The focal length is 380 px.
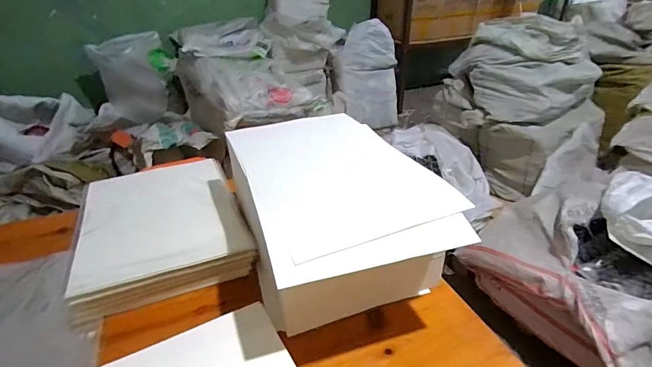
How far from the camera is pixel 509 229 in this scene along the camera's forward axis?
1.409 meters

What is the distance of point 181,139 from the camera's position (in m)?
1.746

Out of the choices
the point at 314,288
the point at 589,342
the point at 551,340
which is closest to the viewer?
the point at 314,288

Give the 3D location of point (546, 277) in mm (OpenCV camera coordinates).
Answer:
(682, 289, 1170)

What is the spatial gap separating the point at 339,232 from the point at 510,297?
3.691 feet

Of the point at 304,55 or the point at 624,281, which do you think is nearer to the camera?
the point at 624,281

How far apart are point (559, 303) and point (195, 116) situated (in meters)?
1.986

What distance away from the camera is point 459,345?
52.8 centimetres

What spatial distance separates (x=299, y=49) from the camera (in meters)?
2.243

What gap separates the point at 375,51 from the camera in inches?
104.47

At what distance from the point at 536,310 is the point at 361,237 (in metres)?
1.063

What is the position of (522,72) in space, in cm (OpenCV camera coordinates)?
(90.2, -50.8, 173.2)

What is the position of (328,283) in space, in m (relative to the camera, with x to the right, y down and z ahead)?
(0.004, 0.149, 0.563)

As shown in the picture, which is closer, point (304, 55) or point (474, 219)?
point (474, 219)

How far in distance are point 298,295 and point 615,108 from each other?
2.358 metres

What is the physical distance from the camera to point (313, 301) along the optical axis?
1.826 ft

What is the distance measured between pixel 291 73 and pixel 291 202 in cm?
189.0

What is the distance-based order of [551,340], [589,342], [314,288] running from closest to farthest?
[314,288] < [589,342] < [551,340]

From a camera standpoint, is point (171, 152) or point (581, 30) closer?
point (171, 152)

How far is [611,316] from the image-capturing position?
1022 mm

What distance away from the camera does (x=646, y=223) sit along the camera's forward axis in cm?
116.8

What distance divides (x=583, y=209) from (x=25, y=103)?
2490 mm

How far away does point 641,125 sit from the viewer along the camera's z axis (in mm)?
1865
